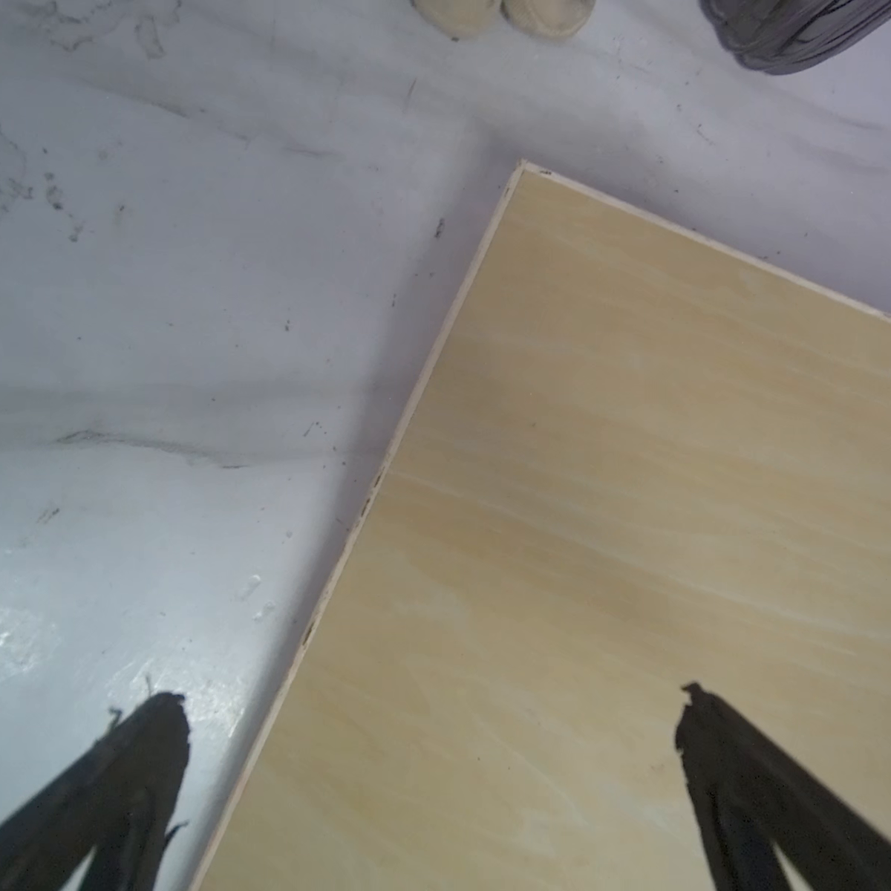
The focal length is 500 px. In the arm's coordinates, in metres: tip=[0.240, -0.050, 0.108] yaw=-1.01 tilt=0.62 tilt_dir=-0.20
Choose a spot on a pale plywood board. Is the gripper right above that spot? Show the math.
Pale plywood board: pixel (713, 480)
Where the gripper would land: (332, 586)
Offset right in the image ~ 0.120 m
Offset up in the image ~ 0.033 m
Image right, in the arm's axes = (cos(yaw), sin(yaw)) = (cos(-1.01), sin(-1.01)) = (0.532, -0.847)
Image up, in the arm's axes = (-sin(yaw), cos(yaw)) = (0.847, 0.532)
Move = offset right * image right + offset up * image up = 0.120 * (0.532, -0.847) + 0.033 * (0.847, 0.532) = (0.092, -0.084) m
Goal = tip + move = (0.240, -0.050) + (0.092, -0.084) = (0.332, -0.134) m
Distance to move = sqrt(0.092**2 + (-0.084)**2) = 0.125 m
Lined up (within 0.02 m)? 0.125 >= 0.02, so no
